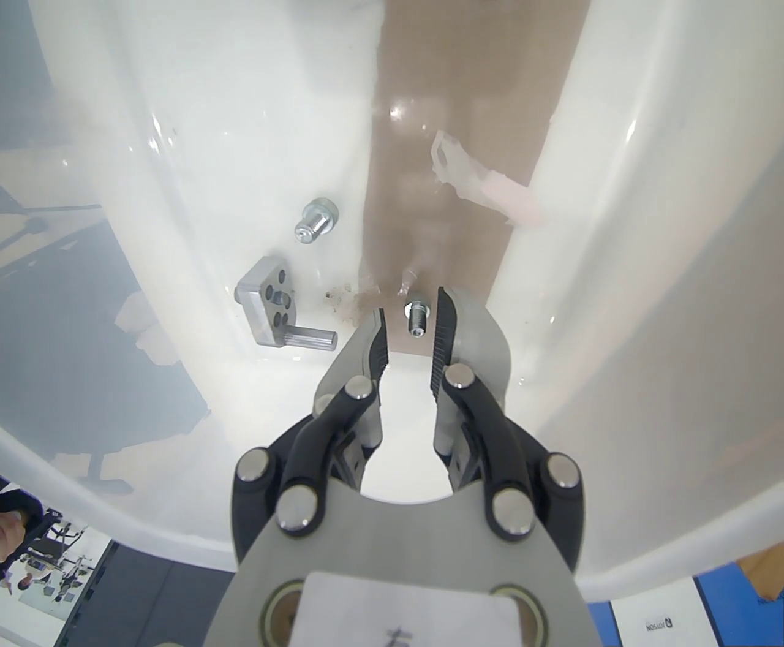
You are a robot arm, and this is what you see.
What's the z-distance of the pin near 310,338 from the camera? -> 14.3 centimeters
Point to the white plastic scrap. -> 484,184
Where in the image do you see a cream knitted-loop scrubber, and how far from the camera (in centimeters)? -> Not in view
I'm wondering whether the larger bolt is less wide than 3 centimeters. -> Yep
